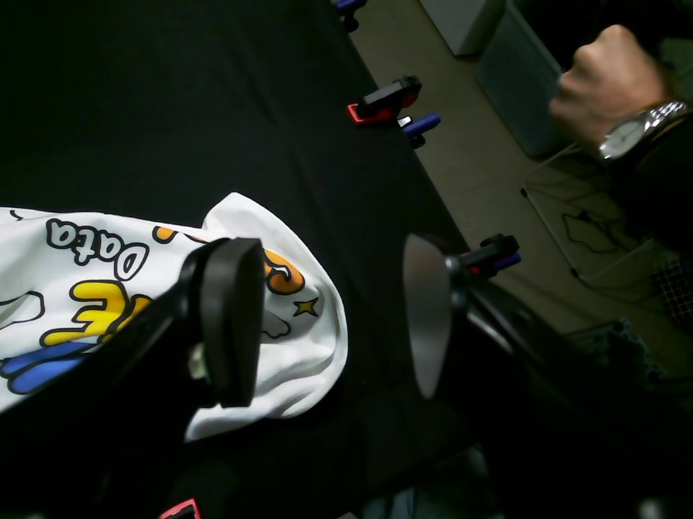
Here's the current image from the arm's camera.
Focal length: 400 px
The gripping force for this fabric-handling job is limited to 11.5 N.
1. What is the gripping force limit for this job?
11.5 N
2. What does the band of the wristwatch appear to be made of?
The band of the wristwatch appears to be made of metal.
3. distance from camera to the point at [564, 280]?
Roughly 1.79 m.
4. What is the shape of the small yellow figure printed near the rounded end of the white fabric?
Star
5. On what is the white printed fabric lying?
On the black-covered table
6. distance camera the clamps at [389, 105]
It's about 0.52 m away.
